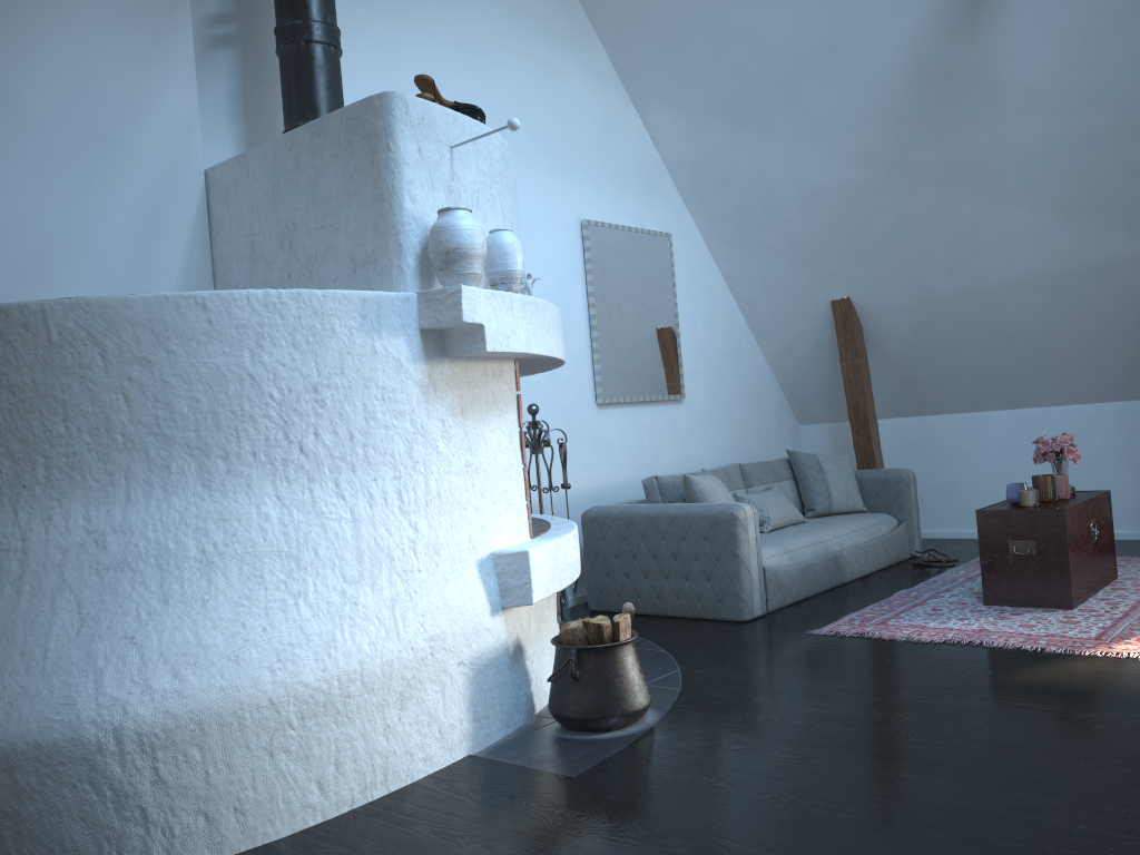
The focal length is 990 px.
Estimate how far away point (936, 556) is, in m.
6.494
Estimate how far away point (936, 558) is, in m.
6.353
